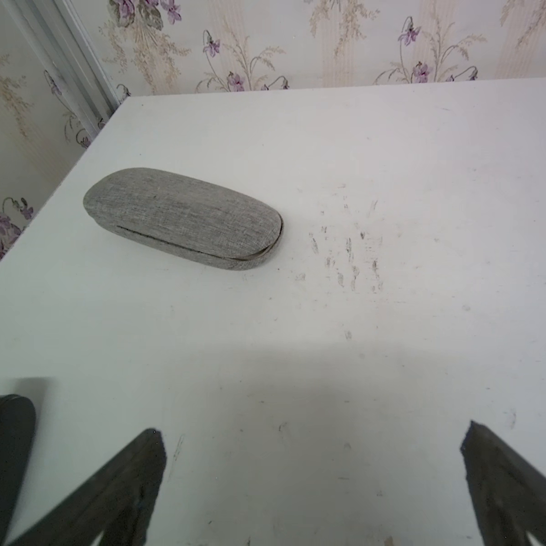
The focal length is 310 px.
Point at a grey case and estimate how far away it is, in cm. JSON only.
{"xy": [183, 217], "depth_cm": 22.5}
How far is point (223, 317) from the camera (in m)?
0.202
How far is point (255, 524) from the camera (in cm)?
14.2
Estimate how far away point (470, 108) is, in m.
0.332
